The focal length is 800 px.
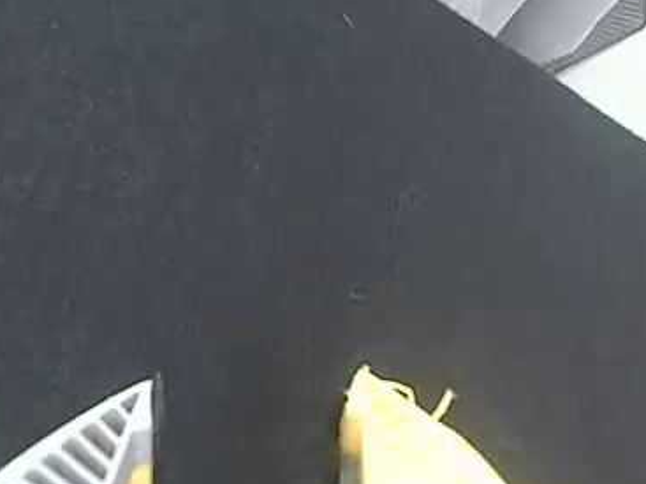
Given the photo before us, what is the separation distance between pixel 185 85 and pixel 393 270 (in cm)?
10.4

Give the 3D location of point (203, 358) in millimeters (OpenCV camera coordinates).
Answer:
(-38, 37, 254)

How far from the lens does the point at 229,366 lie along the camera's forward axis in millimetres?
258

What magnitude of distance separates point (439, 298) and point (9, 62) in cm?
17.9

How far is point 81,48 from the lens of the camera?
0.254m

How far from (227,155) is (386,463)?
0.185 metres

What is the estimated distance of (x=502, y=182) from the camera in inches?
13.84

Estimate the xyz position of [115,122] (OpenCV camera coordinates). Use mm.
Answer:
(-68, -39, 255)

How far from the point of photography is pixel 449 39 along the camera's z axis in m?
0.355

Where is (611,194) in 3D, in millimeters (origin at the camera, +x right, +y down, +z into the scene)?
(131, -22, 391)

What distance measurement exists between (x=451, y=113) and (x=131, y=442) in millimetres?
262

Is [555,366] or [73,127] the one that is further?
[555,366]

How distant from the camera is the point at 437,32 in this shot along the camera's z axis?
352 millimetres

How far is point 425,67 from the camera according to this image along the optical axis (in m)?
0.342

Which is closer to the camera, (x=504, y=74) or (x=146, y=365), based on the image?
(x=146, y=365)

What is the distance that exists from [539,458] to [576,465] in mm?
20

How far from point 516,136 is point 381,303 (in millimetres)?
113

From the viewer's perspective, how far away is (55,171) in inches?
9.42

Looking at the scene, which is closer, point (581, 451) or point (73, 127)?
point (73, 127)

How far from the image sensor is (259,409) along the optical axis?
262mm

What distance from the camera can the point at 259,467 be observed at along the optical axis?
0.257 metres
